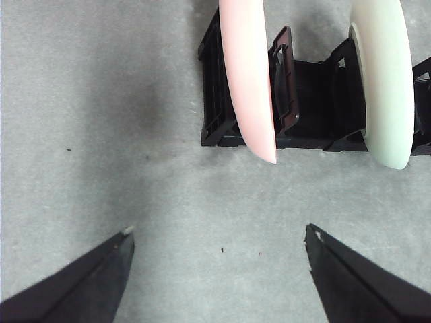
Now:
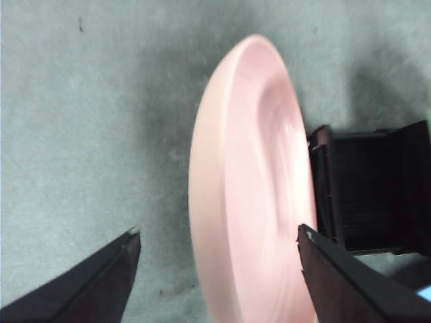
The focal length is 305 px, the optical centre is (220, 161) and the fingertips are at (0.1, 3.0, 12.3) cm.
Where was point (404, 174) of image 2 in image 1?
[333, 89]
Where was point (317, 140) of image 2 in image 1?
[278, 45]
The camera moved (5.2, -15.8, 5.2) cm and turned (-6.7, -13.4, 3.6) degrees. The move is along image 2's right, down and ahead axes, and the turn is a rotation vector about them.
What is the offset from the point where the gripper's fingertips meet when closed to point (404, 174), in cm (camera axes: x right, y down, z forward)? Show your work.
Same point in image 1: (333, 89)
Lens distortion: small
Without the rotation = (333, 89) rotated by (6.7, 13.4, -3.6) degrees = (423, 27)
Shift in y = 27 - 174 = -147 px
Pixels from centre = 27 - 161 = -134 px
Depth = (focal length × move down - pixels from centre × move ahead) / shift = (305 × (-15.8) - (-134) × 5.2) / (-147) = (-4819 - (-696.8)) / (-147) = -4122.2 / (-147) = 28.0 cm
Right of the camera ≈ 16.7 cm
Down from the camera ≈ 1.2 cm
From the fingertips = (right, down, depth) - fingertips = (16.7, 1.2, 28.0) - (0.1, 3.0, 12.3) = (16.6, -1.8, 15.7) cm
Is that point where the fingertips would close? no
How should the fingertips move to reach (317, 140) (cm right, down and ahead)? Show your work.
Same point in image 1: (278, 45)
Lens distortion: small
Without the rotation = (278, 45) rotated by (6.7, 13.4, -3.6) degrees = (353, -15)
Shift in y = -15 - 140 = -155 px
Pixels from centre = -15 - 161 = -176 px
Depth = (focal length × move down - pixels from centre × move ahead) / shift = (305 × (-15.8) - (-176) × 5.2) / (-155) = (-4819 - (-915.2)) / (-155) = -3903.8 / (-155) = 25.2 cm
Right of the camera = (x - centre x) × depth / focal length = (317 - 220) × 25.2 / 305 = 8.0 cm
Down from the camera = (y - centre y) × depth / focal length = (140 - 161) × 25.2 / 305 = -1.7 cm
From the fingertips = (right, down, depth) - fingertips = (8.0, -1.7, 25.2) - (0.1, 3.0, 12.3) = (7.9, -4.7, 12.9) cm
Is that point where the fingertips would close? no
